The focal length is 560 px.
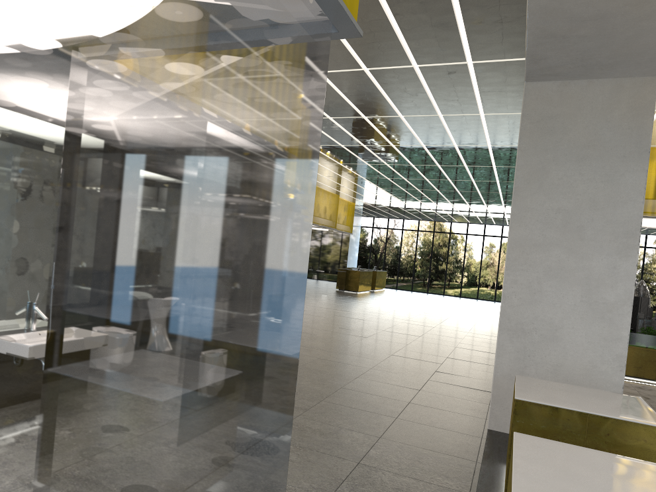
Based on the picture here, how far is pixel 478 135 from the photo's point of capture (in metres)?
16.0

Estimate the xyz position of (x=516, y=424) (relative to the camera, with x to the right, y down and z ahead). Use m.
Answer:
(1.91, 1.87, 6.51)

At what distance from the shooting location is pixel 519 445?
4745 millimetres

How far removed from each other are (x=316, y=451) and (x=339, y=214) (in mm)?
28958

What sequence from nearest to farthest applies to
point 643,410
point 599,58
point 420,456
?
point 643,410 → point 420,456 → point 599,58

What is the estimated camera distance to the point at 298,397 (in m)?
9.61

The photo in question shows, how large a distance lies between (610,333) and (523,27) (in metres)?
4.50

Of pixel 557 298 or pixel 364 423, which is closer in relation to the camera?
pixel 364 423

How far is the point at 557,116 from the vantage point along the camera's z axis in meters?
9.46

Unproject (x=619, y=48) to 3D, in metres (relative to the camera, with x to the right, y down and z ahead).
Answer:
(3.53, -2.45, 8.09)

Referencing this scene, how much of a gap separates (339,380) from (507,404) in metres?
3.14

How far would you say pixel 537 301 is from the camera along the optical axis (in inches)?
371

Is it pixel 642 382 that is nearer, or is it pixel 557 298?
pixel 557 298

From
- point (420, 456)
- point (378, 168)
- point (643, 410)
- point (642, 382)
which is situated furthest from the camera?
point (378, 168)

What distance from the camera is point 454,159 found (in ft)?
65.3

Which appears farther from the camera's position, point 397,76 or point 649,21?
point 397,76

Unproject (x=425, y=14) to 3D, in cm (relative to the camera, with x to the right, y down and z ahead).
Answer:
(132, -321, 841)

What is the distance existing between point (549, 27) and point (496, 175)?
15894 millimetres

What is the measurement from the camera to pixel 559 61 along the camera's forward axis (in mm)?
8644

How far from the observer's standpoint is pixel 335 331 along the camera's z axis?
1860 cm

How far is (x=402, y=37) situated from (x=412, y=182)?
17.0 meters

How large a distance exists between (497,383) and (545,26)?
16.8 ft

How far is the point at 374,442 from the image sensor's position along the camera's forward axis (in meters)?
7.89
